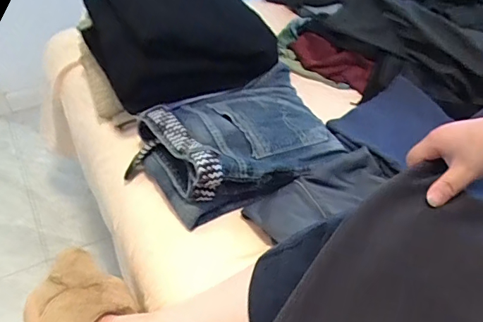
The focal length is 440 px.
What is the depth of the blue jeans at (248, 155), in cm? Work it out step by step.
Opposite edges: (126, 179), (304, 102)
Real size ≈ 33.7 cm
Apparent size = √((304 - 126)² + (179 - 102)²) = 194 px
Depth = focal length × real size / apparent size = 440 × 33.7 / 194 = 76.4 cm
